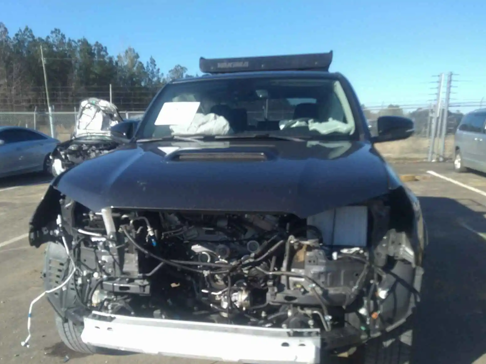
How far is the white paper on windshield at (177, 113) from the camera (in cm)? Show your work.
Edges: (154, 123), (199, 102)
Real size ≈ 43.0 cm
Apparent size = √((199 − 154)² + (123 − 102)²) = 50 px
Focal length ≈ 500 px
Distance from the camera = focal length × real size ÷ apparent size = 500 × 43.0 ÷ 50 = 430.0 cm
